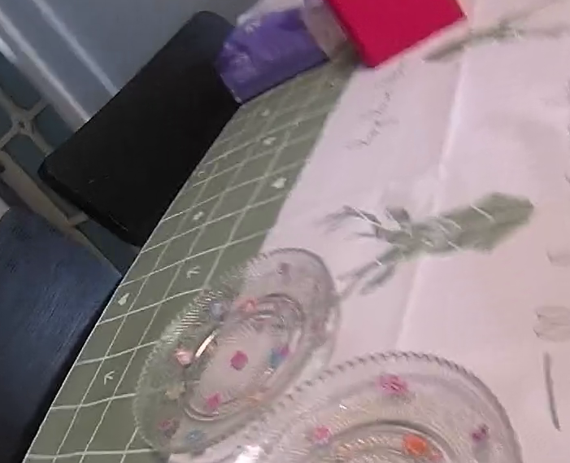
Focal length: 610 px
Does the gap between the lens and pixel 472,198 exceed 30 inches?
=> no
If you stretched a string from pixel 186,315 straight to pixel 472,198, how long would it be in inches?
=> about 8.6 inches
Can you tell me which is farther away, pixel 202,434 or pixel 367,120?
=> pixel 367,120
Taking depth into account, what's the distance between pixel 459,181 and pixel 202,434 in inches?
=> about 8.5 inches
